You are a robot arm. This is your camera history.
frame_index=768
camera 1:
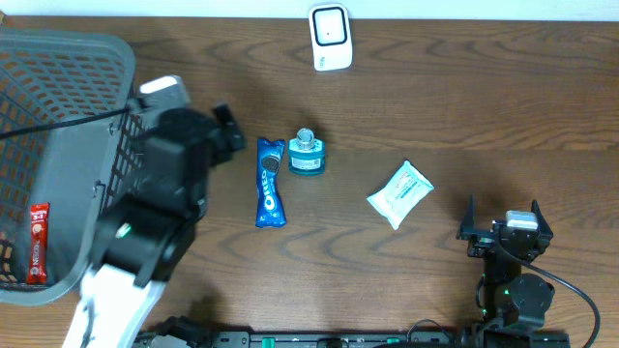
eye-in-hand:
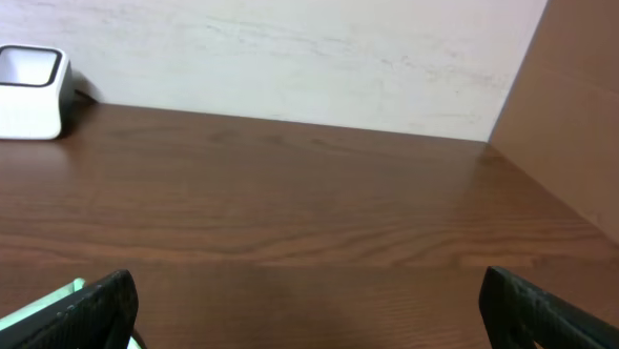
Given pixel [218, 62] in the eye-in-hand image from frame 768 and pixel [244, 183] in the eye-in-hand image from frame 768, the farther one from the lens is pixel [218, 62] in the eye-in-hand image from frame 768.
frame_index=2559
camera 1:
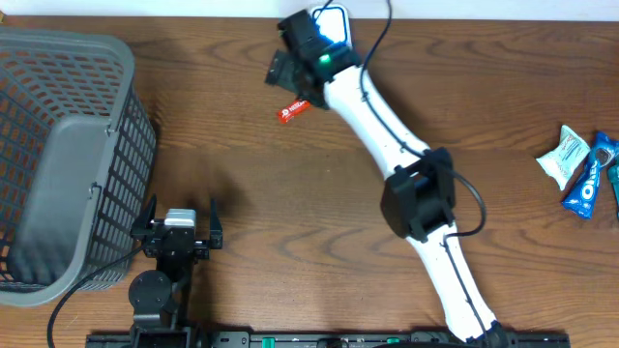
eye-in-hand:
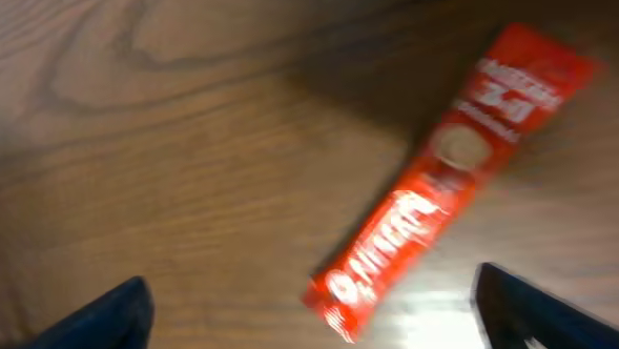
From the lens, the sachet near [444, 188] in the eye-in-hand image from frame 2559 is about 15.0 cm away.
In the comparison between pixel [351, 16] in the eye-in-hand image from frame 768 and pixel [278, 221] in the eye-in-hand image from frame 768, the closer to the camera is pixel [278, 221] in the eye-in-hand image from frame 768.
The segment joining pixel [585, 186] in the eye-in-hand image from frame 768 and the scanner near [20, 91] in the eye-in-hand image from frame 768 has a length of 73.1 cm.
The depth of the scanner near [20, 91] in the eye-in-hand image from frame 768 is 38.7 cm.
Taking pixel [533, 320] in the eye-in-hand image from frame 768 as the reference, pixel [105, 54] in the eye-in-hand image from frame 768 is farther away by 42.4 cm.
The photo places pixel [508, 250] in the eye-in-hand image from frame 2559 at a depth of 14.6 cm.
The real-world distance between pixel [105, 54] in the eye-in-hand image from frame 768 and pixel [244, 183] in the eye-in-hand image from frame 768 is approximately 30.7 cm.
